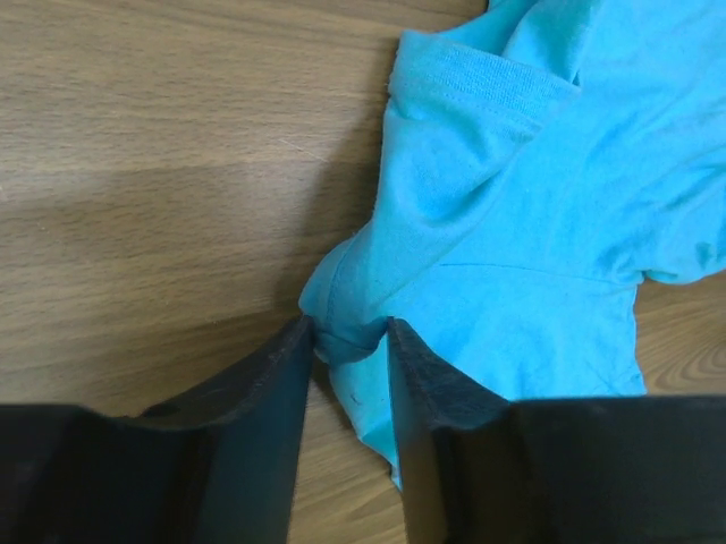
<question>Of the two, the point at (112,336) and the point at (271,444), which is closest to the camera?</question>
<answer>The point at (271,444).</answer>
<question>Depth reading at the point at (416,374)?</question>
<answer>About 93 millimetres.</answer>
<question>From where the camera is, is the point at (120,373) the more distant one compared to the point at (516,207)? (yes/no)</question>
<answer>No.</answer>
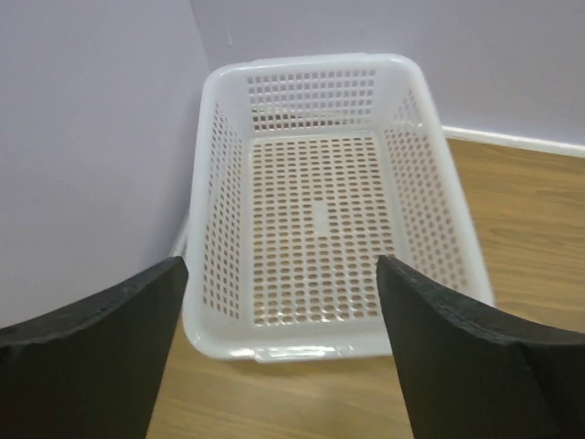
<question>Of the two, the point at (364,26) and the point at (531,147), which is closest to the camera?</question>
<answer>The point at (364,26).</answer>
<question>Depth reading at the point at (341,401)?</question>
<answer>About 362 millimetres.</answer>
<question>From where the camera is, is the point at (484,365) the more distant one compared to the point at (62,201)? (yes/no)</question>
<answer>No.</answer>
